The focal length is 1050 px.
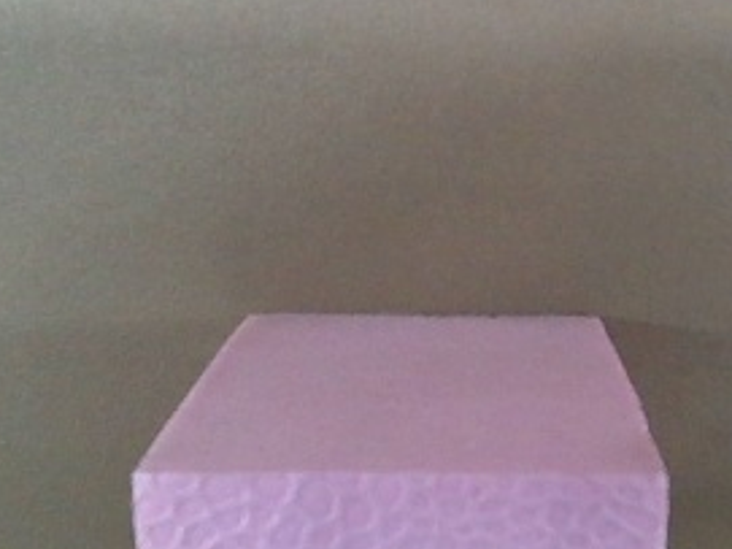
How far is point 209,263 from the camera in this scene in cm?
17.2

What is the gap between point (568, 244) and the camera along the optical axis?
6.53 inches

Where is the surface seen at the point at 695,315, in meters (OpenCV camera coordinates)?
(0.054, 0.007, 0.168)

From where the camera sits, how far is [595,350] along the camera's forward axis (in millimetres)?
153

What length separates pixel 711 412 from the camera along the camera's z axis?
6.84 inches

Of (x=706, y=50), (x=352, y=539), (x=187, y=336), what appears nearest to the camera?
(x=352, y=539)

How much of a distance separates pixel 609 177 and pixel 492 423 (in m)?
0.05

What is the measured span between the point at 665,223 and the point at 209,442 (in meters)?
0.08

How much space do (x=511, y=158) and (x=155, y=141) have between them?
0.06 meters

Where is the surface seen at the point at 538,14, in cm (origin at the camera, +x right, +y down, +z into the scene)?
(2.6, -3.9, 15.4)

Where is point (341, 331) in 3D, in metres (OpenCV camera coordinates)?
(-0.003, 0.009, 0.165)

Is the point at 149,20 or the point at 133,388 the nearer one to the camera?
the point at 149,20

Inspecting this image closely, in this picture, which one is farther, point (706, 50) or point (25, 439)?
point (25, 439)

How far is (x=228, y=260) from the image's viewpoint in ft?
0.56

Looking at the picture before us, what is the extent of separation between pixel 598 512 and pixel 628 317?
6.3 cm

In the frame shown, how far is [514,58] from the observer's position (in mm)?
157

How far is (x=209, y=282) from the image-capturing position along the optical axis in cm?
17.3

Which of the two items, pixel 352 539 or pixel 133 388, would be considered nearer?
pixel 352 539

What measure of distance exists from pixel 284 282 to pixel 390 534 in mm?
65

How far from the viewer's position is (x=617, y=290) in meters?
0.17

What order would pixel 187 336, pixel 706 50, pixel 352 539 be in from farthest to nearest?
pixel 187 336 → pixel 706 50 → pixel 352 539

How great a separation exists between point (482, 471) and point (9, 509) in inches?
4.31

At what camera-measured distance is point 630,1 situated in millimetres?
153
